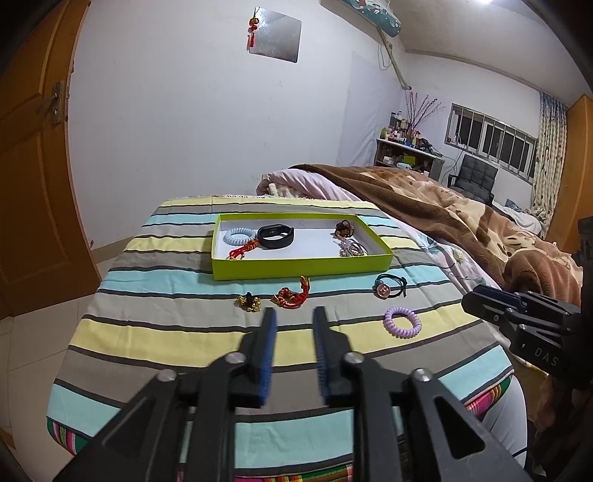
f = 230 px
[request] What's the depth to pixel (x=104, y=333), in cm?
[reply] 18.6 cm
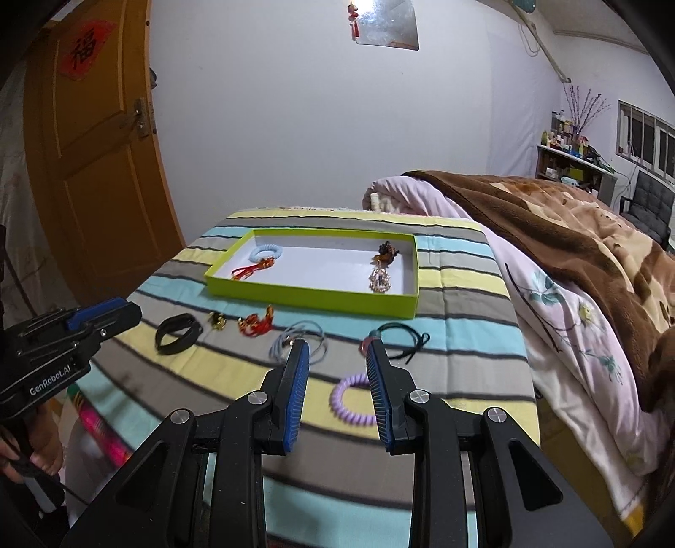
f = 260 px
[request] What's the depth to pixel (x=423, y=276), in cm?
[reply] 34.8 cm
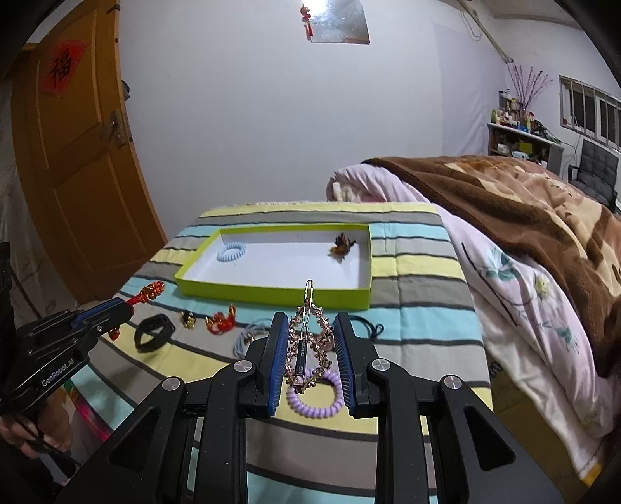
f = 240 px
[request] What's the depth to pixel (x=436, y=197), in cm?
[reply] 58.7 cm
